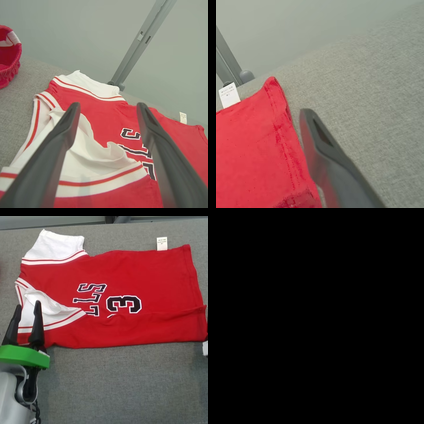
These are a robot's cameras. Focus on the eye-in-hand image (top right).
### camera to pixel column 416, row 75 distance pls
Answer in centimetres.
That's 25.5 centimetres.

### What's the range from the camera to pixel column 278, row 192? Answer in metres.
Its depth is about 0.181 metres.

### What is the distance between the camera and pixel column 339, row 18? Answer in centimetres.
Maybe 68.7 centimetres.

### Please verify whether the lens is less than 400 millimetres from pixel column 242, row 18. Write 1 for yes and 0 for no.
0

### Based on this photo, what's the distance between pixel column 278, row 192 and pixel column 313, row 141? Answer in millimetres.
roughly 108 millimetres

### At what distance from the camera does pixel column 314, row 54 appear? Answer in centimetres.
Its depth is about 36.8 centimetres.

